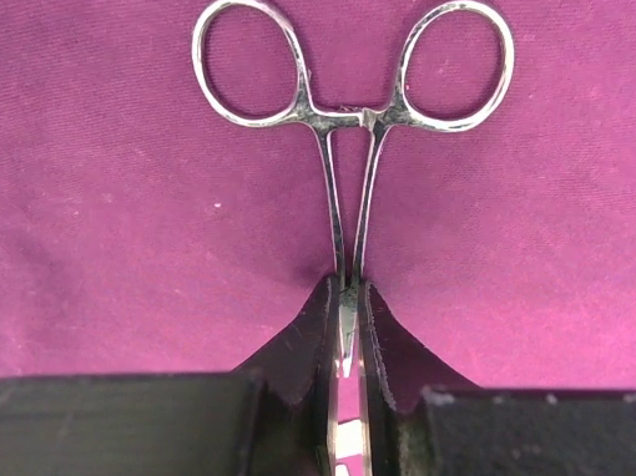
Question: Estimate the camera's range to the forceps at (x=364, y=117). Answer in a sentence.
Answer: The distance between the lens and the forceps at (x=364, y=117) is 0.108 m.

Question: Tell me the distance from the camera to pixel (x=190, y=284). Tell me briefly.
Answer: The scene depth at pixel (x=190, y=284) is 0.151 m.

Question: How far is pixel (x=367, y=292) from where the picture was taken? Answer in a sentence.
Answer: From the look of it, pixel (x=367, y=292) is 0.128 m from the camera.

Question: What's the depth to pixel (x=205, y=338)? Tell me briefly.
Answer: The camera is separated from pixel (x=205, y=338) by 0.169 m.

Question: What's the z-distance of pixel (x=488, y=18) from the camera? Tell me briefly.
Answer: The distance from the camera to pixel (x=488, y=18) is 0.092 m.

